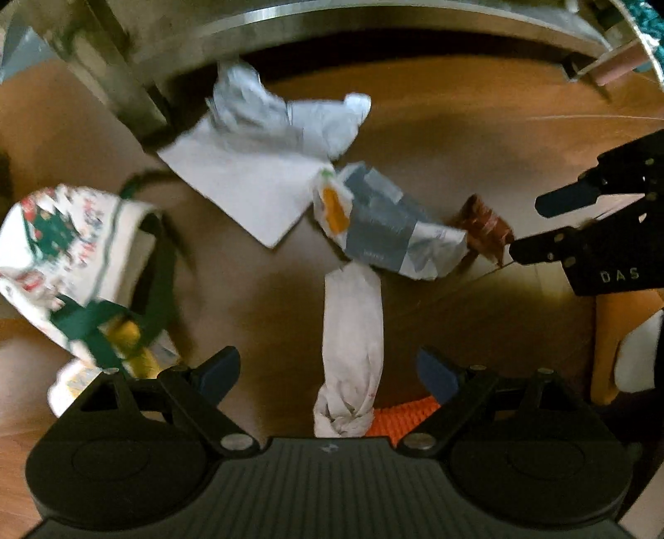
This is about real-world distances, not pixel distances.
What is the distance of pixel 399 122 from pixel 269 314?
0.21m

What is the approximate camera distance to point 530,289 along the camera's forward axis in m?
0.28

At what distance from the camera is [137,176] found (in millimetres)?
233

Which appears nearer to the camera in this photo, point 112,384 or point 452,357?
point 112,384

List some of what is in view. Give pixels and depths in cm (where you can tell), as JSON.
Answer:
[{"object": "white roll", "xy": [353, 348], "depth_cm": 22.7}, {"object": "flat white sheet", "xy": [245, 186], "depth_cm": 23.3}, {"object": "printed bag", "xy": [62, 248], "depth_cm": 20.3}, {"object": "grey-and-white packet", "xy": [382, 224]}, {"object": "brown wrapper", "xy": [483, 228], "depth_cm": 23.7}]

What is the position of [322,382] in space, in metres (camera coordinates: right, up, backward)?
(-0.005, -0.090, -0.254)

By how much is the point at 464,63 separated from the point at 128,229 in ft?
1.24

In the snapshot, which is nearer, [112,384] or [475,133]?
[112,384]

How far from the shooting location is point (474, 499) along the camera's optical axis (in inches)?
1.57

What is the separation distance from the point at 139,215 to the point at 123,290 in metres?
0.06

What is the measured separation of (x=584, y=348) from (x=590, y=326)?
0.03 m

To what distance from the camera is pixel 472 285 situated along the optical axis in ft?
0.88

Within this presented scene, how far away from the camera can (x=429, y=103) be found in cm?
26.4

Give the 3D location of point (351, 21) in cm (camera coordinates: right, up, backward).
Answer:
(1.6, 17.4, -15.9)

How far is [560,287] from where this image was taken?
11.29 inches

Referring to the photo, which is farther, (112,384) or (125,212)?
(125,212)

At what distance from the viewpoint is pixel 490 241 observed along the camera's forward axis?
0.24m

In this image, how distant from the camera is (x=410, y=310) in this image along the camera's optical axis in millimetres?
261
